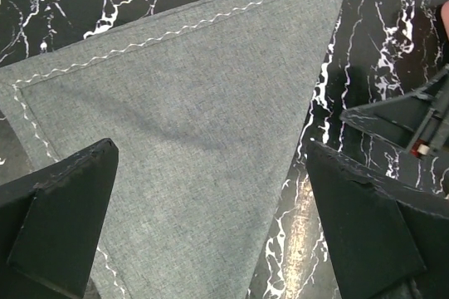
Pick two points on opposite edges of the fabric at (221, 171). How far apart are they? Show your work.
True size ≈ 32.9 cm
Endpoints: (169, 11), (253, 267)
Size in the image = √((253 − 169)² + (267 − 11)²) = 269 px
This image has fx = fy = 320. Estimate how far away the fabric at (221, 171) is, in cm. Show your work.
Depth = focal length × true size / size in the image = 320 × 32.9 / 269 = 39.1 cm
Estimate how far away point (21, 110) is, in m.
0.338
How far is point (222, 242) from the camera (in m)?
0.389
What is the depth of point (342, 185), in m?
0.110
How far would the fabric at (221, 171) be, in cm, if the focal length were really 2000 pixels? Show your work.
Depth = focal length × true size / size in the image = 2000 × 32.9 / 269 = 244.6 cm
